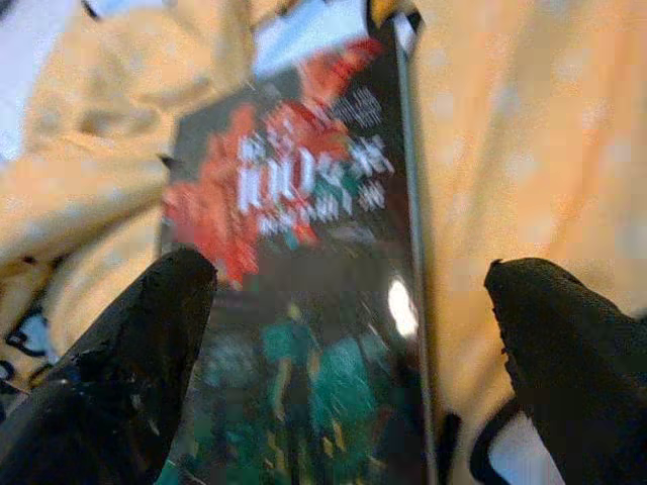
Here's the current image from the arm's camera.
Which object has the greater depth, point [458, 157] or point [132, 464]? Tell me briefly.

Point [458, 157].

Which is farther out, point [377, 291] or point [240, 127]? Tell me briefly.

Looks like point [240, 127].

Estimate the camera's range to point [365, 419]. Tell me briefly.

5.3 inches, roughly.

